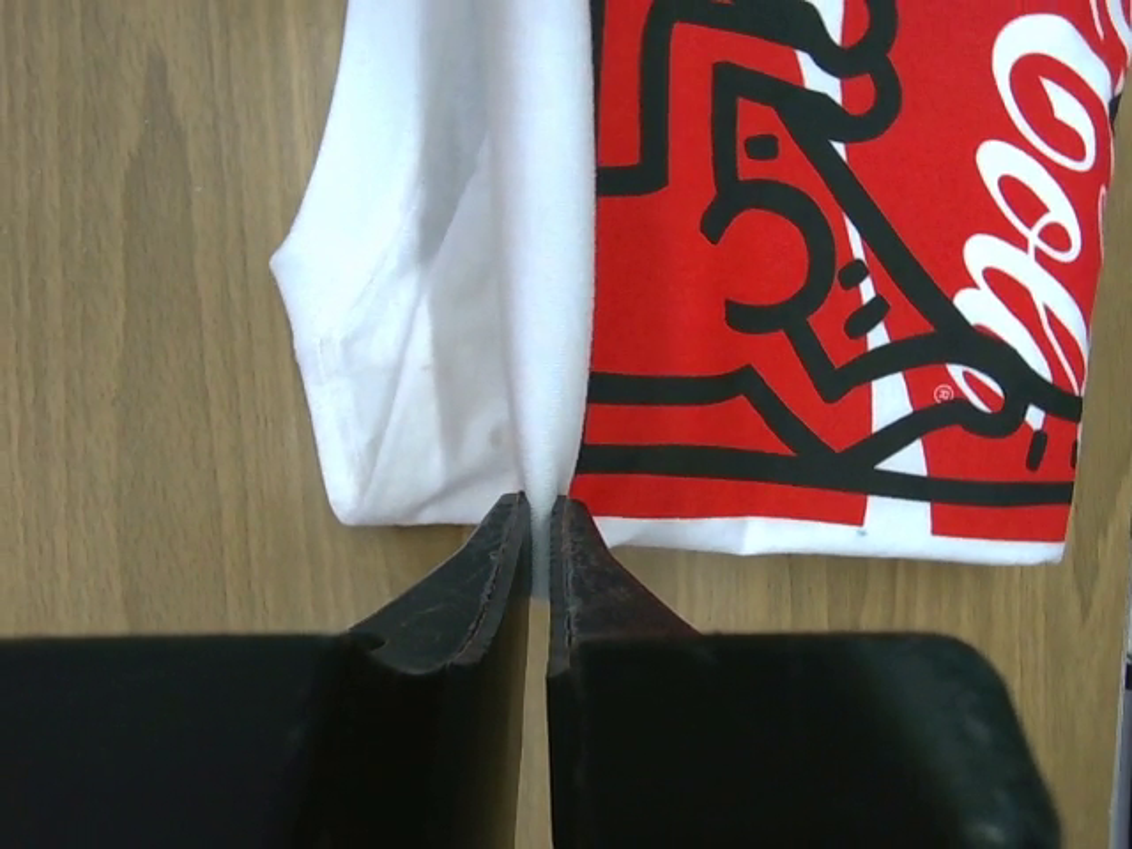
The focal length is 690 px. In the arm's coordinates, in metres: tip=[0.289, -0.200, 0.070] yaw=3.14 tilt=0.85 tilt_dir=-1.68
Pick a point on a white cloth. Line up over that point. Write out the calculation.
White cloth: at (464, 338)
Spot straight below the gripper: (528, 480)
Error right in the image: about -0.018 m
Error up in the image: about 0.041 m
Image right, in the arm's axes = (cos(yaw), sin(yaw)) = (cos(3.14), sin(3.14)) = (-1.000, 0.002)
Image up, in the arm's axes = (-sin(yaw), cos(yaw)) = (-0.002, -1.000)
Move = error right * image right + error up * image up = -0.018 * (-1.000, 0.002) + 0.041 * (-0.002, -1.000) = (0.018, -0.041) m
New position = tip + move = (0.289, -0.200) + (0.018, -0.041) = (0.307, -0.241) m
Length of the move = sqrt(0.018^2 + (-0.041)^2) = 0.045 m
Lined up to begin with (within 0.02 m)? 0.045 >= 0.02, so no
